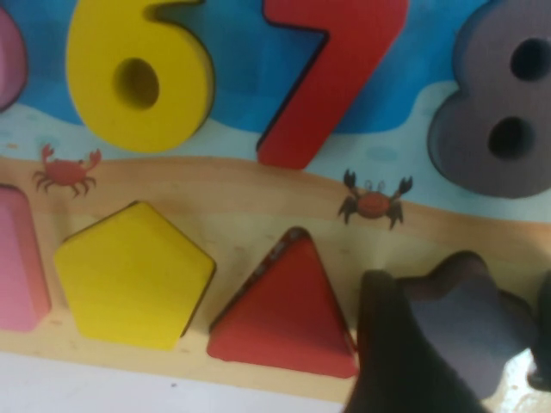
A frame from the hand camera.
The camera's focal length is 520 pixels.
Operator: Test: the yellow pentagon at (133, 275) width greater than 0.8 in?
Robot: Yes
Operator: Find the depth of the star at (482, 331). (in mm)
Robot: 115 mm
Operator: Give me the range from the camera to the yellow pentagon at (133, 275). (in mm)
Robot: 121 mm
